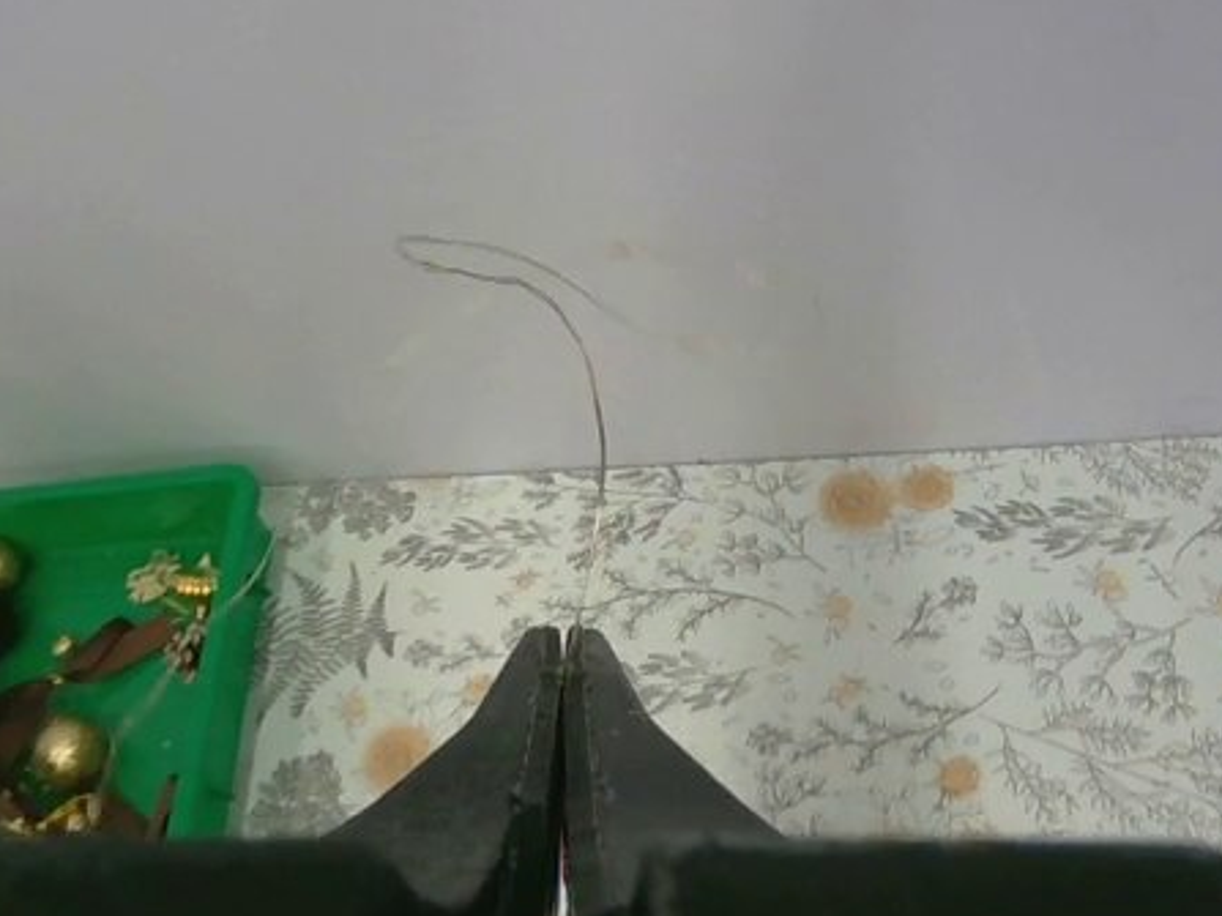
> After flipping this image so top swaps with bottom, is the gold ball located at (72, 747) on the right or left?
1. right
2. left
2
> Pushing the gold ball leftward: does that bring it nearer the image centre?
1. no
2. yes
1
